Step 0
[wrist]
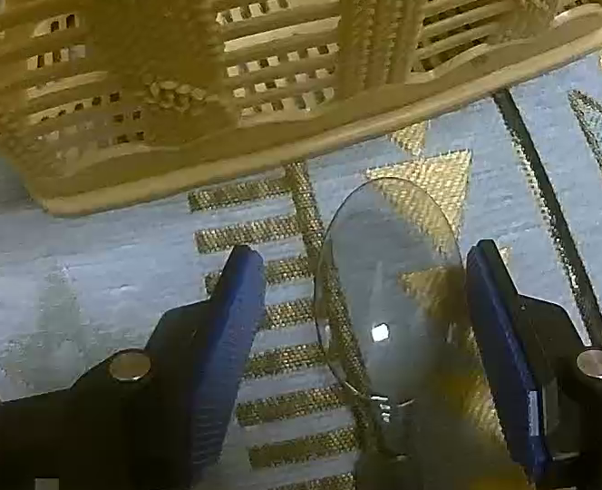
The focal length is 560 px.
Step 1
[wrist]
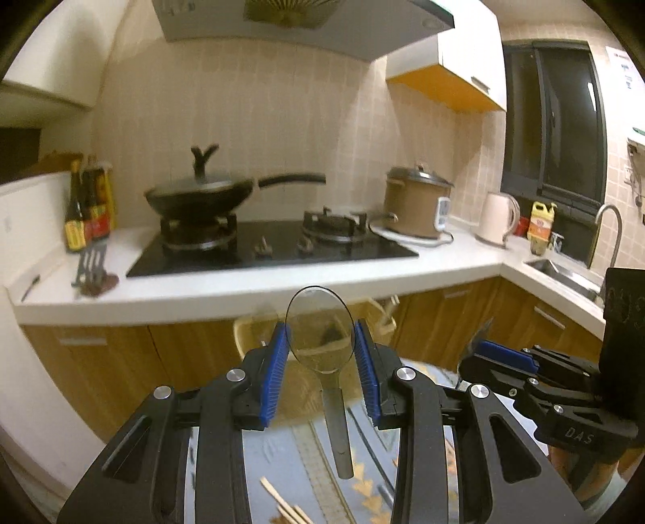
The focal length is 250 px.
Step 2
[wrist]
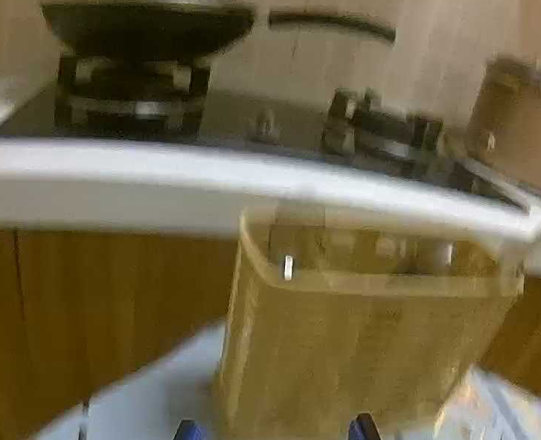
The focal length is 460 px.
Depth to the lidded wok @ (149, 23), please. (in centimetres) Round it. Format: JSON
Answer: {"estimate_cm": 51}
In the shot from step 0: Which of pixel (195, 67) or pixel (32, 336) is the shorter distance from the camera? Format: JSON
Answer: {"estimate": "pixel (195, 67)"}
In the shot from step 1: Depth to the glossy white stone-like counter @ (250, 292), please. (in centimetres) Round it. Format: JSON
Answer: {"estimate_cm": 41}
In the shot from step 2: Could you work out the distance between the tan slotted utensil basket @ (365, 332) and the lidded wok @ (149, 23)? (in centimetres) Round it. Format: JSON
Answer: {"estimate_cm": 45}
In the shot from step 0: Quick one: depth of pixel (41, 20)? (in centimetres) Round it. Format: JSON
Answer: {"estimate_cm": 7}
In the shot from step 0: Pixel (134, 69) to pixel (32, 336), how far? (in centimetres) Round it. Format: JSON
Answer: {"estimate_cm": 8}
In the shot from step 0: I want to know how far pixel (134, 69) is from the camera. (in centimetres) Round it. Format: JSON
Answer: {"estimate_cm": 9}
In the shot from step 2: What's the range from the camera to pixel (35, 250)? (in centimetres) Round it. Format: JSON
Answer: {"estimate_cm": 39}
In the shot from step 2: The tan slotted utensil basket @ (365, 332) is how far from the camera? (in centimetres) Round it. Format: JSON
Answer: {"estimate_cm": 25}
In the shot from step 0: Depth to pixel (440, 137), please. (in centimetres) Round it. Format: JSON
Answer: {"estimate_cm": 14}
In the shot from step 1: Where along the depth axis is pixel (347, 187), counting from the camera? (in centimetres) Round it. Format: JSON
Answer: {"estimate_cm": 104}
